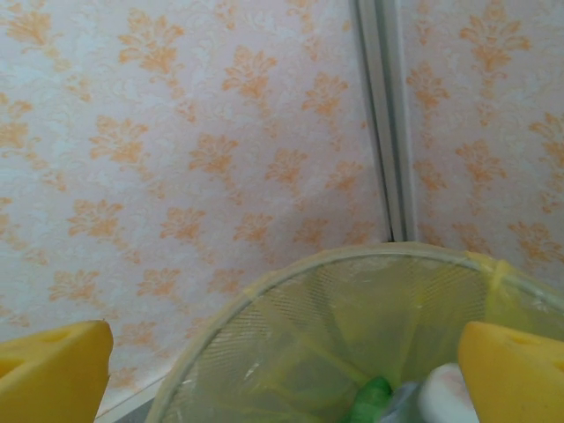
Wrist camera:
Of the pair the spot at pixel (x=292, y=27) and the yellow-lined bin near (x=352, y=308), the one farther out is the spot at pixel (x=292, y=27).
From the camera, the spot at pixel (x=90, y=318) is more distant than the spot at pixel (x=162, y=139) by 8.4 centimeters.
The distance of the yellow-lined bin near (x=352, y=308) from the spot at pixel (x=441, y=98) is about 22.8 centimeters.
The picture puts the spot at pixel (x=391, y=306) at a depth of 25.9 centimeters.
Between the spot at pixel (x=441, y=98) and the spot at pixel (x=405, y=326), the one that lies farther from the camera is the spot at pixel (x=441, y=98).
The distance separating the spot at pixel (x=162, y=139) and the spot at pixel (x=391, y=306) is roughly 26.4 centimeters.
